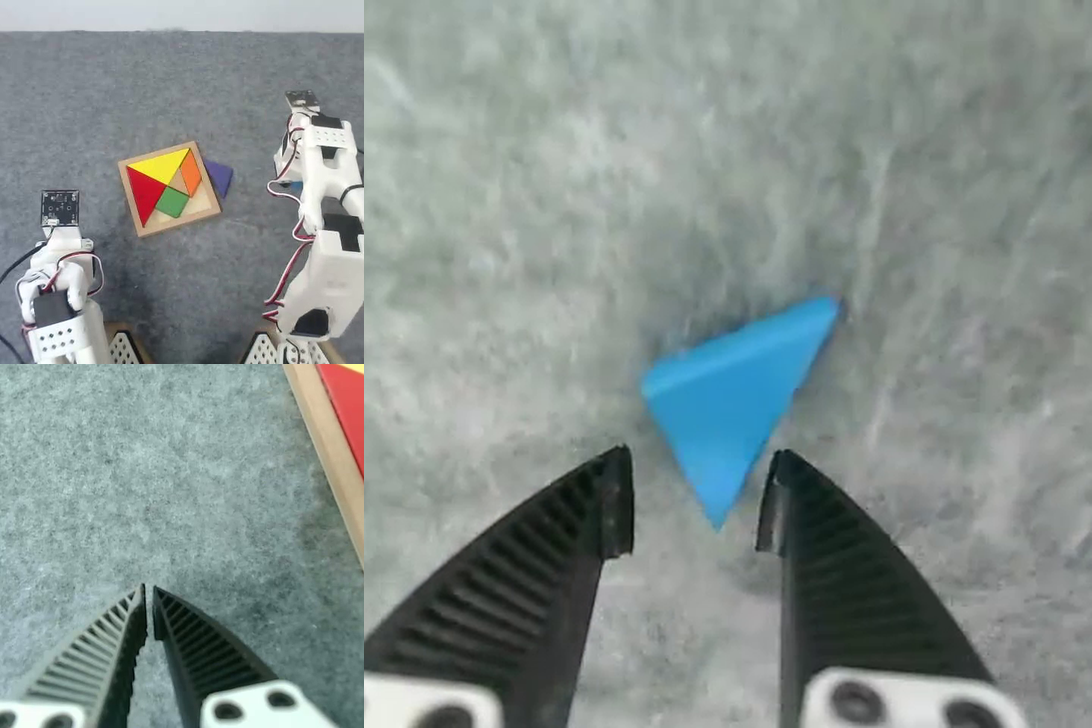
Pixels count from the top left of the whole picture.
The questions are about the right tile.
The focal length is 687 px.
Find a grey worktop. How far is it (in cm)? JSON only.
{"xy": [416, 182], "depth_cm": 11.2}
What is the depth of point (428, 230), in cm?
11.5
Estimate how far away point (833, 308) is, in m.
0.114
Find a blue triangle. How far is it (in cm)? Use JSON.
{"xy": [736, 398], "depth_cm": 11.8}
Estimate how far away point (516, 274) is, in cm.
11.8
